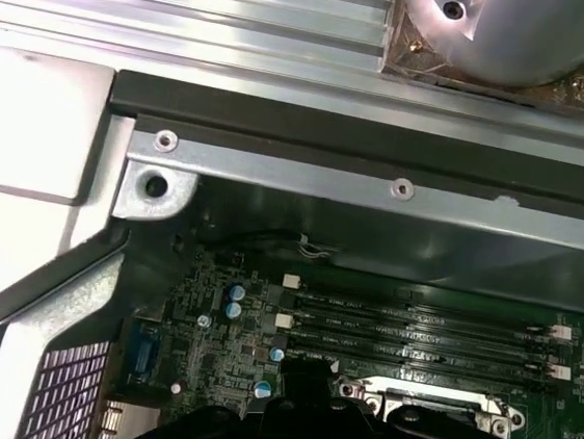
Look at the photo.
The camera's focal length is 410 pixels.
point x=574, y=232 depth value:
9 cm.
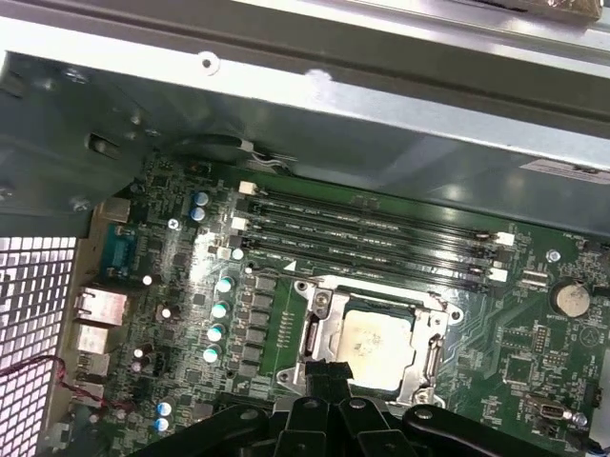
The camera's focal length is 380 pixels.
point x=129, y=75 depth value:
8 cm.
